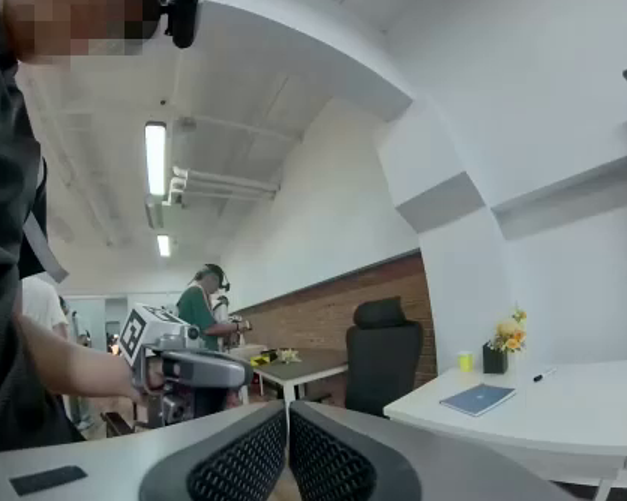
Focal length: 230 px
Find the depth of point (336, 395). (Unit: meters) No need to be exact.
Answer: roughly 1.8m
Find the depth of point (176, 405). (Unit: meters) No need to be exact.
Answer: roughly 0.2m
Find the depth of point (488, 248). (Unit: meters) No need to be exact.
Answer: roughly 0.9m
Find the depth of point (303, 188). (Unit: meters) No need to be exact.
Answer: roughly 2.3m
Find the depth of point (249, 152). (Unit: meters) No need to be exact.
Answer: roughly 2.5m
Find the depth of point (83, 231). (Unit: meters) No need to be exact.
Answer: roughly 3.0m
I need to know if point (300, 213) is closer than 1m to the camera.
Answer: no
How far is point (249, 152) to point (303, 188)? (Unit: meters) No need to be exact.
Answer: roughly 0.8m
